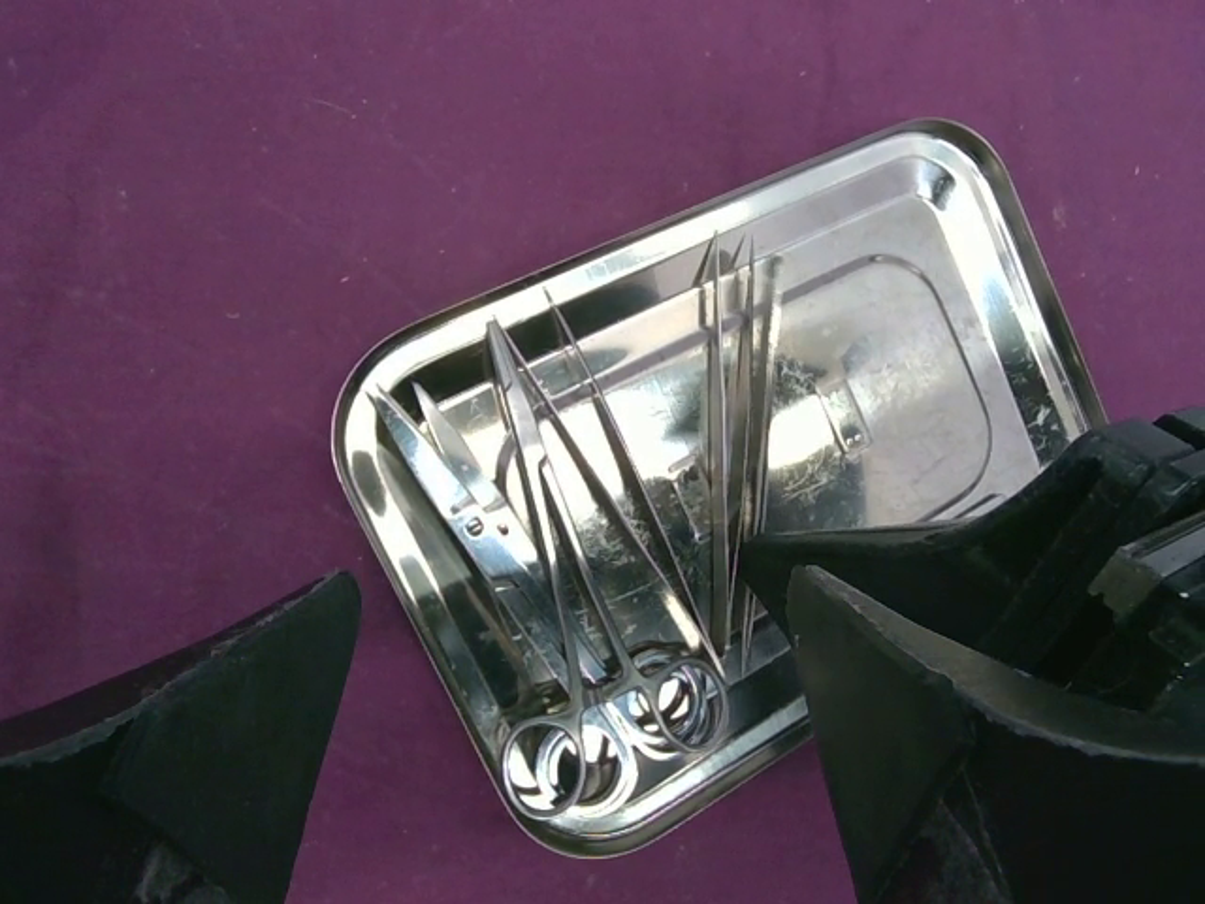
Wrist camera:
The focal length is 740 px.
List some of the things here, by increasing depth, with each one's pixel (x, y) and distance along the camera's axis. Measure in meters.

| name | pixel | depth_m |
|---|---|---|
| metal scissors | [580, 754] | 0.217 |
| metal tray | [927, 366] | 0.258 |

